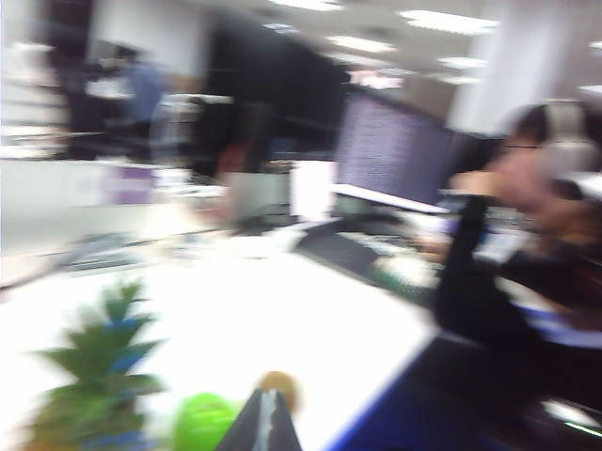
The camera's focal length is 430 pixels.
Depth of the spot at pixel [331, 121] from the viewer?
1.65 metres
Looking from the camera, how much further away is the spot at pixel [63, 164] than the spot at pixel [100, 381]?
0.45 metres
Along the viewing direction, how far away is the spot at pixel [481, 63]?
3.72 metres
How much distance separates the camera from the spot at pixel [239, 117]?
1.24 metres
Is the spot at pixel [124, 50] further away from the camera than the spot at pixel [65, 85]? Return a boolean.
true
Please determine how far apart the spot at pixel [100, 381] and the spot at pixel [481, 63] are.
4.09 metres
